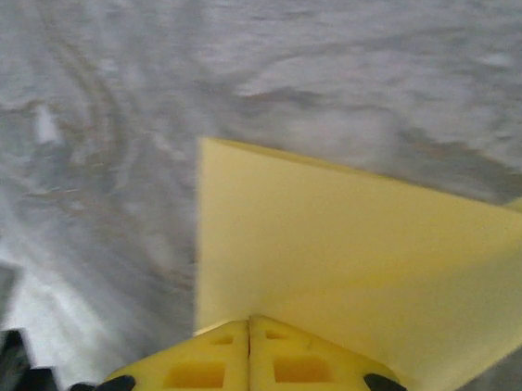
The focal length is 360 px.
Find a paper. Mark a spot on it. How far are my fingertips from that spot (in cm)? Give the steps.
Where the fingertips would meet: pixel (250, 336), depth ≈ 9.3 cm
Paper: pixel (416, 277), depth ≈ 6.4 cm
Forward = object depth - fingertip depth = 6.4 - 9.3 = -2.9 cm
Right of the fingertips ≈ 2.9 cm
Down from the fingertips ≈ -2.2 cm
Straight-line distance = √(forward² + right² + down²) = √((-2.9)² + 2.9² + (-2.2)²) = 4.7 cm
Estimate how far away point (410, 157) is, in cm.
6.7
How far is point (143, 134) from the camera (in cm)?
11.5
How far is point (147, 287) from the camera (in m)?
0.13
